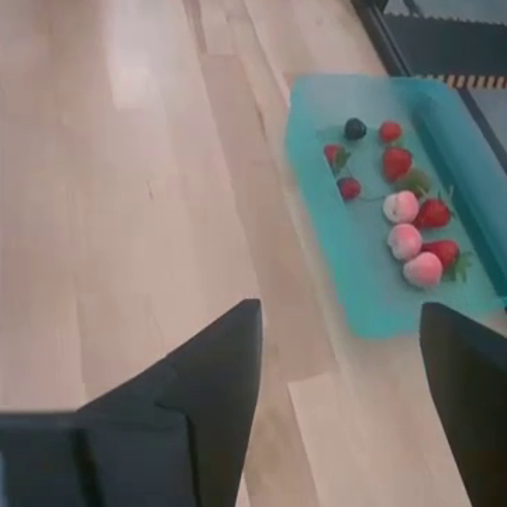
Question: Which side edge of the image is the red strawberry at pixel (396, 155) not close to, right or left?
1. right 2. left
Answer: 2

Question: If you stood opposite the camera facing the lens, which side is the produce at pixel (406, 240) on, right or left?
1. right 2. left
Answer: 2

